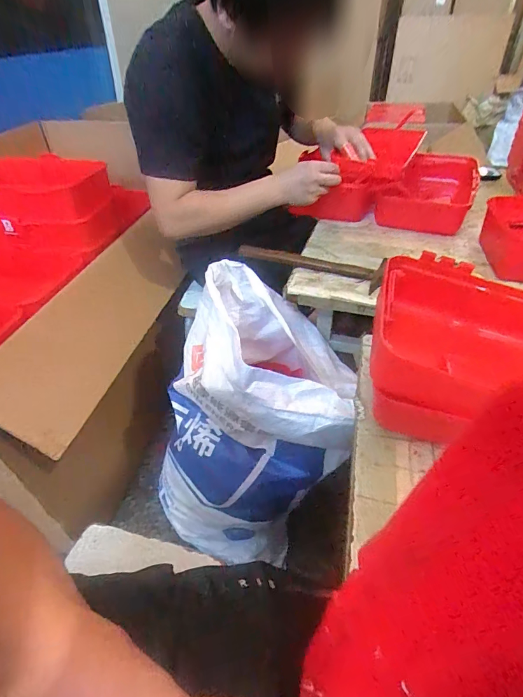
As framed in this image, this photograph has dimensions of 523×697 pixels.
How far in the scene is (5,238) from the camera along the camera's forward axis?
92.3 centimetres

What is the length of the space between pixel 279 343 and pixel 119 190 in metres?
0.768

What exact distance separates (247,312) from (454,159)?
0.703 metres

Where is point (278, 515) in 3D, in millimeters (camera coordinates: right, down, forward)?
(37, 349, 791)

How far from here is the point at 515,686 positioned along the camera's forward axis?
0.245 m

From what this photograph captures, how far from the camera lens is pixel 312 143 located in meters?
0.986

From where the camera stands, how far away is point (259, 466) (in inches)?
27.55

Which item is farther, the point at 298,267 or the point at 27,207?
the point at 27,207

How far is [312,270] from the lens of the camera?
2.375 ft

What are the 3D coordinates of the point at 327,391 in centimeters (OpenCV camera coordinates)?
(9.9, 6.4, 56.5)

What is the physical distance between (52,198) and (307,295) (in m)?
0.624

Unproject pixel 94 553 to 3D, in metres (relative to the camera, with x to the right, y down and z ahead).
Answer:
(-0.259, 0.318, 0.586)

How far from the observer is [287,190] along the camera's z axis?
2.686 ft

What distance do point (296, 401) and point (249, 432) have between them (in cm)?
11.3

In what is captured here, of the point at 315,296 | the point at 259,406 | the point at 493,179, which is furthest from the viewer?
the point at 493,179

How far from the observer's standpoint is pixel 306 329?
74.2 cm

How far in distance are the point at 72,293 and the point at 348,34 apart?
136.4cm

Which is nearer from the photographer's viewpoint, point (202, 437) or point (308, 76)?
point (202, 437)

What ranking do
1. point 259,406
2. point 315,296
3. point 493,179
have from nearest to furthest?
1. point 259,406
2. point 315,296
3. point 493,179

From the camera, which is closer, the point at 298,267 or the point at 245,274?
the point at 298,267

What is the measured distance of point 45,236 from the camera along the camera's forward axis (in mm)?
895

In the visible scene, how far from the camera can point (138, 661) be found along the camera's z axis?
23.8 centimetres

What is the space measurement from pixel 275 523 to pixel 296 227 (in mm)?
773
